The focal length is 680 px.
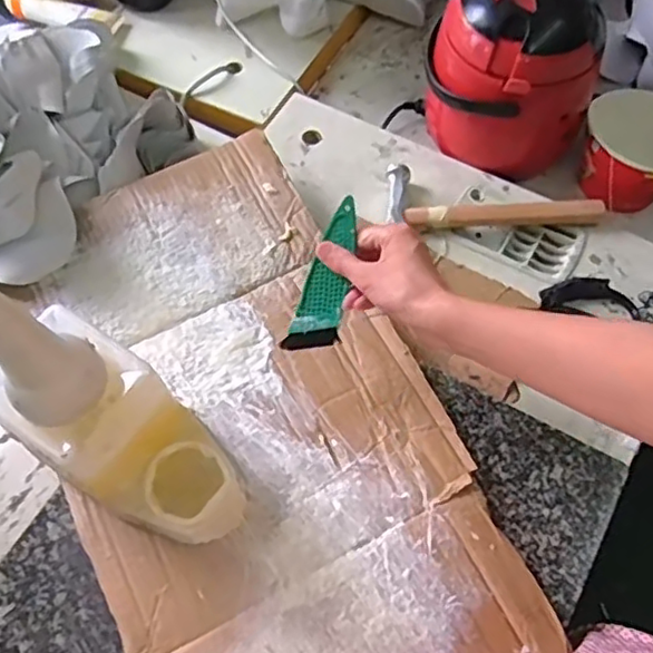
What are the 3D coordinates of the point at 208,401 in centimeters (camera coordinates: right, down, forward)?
(-11.2, 7.3, 65.1)

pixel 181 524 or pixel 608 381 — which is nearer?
pixel 608 381

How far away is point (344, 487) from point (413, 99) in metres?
0.557

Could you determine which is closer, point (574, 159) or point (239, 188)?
point (239, 188)

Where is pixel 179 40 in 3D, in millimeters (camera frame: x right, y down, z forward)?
(-196, -382, 951)

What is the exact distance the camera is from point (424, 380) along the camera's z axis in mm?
647

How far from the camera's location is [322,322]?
0.596m

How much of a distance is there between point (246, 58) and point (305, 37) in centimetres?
8.7

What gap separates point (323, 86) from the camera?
94.7cm

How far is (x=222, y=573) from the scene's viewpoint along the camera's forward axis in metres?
0.575

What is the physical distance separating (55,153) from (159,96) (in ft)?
0.439

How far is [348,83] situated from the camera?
0.955 metres

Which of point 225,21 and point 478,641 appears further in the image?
point 225,21

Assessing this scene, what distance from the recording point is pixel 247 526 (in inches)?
23.14

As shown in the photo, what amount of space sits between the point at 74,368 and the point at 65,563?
7.99 inches

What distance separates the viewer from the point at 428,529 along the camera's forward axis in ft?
1.906

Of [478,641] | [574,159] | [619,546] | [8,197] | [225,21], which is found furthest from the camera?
[619,546]

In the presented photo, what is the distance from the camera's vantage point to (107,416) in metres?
0.523

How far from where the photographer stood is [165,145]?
0.805 meters

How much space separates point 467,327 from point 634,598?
106.3 cm

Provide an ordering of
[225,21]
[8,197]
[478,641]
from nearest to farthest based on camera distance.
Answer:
[478,641] < [8,197] < [225,21]

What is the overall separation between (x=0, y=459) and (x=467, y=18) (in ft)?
2.130

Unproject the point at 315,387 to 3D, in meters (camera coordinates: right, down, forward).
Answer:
(-0.010, 0.059, 0.654)
